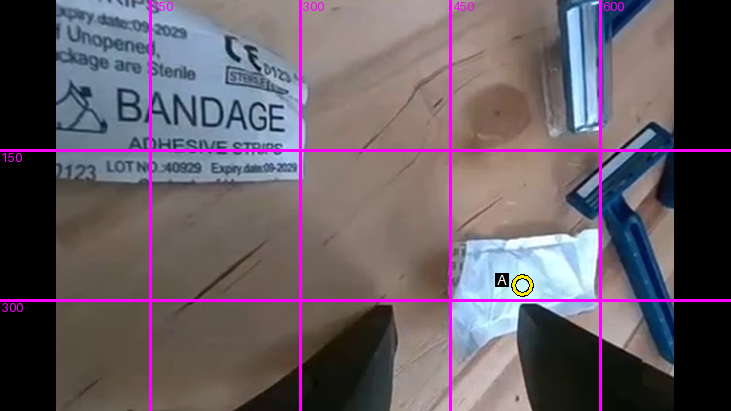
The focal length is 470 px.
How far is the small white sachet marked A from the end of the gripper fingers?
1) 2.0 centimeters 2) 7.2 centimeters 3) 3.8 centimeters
1
